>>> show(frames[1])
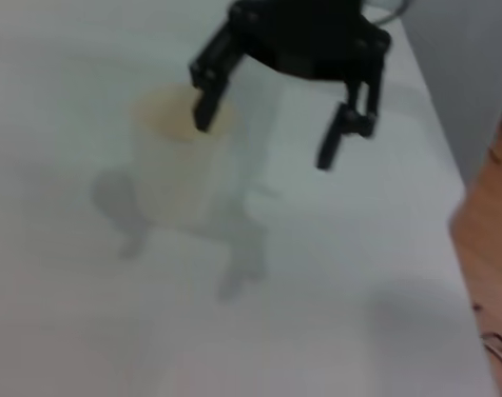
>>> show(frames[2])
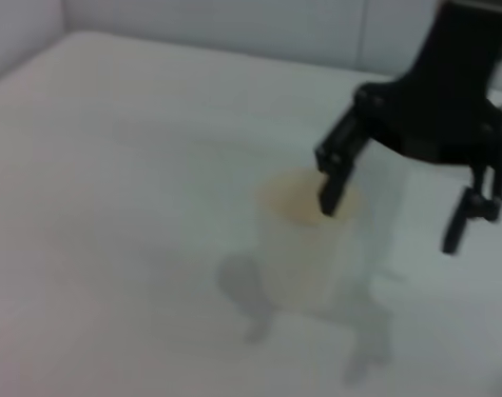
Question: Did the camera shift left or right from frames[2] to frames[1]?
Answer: right

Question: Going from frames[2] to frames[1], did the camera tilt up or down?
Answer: down

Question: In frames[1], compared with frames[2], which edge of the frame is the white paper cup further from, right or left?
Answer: right

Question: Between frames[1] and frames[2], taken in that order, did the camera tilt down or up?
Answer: up

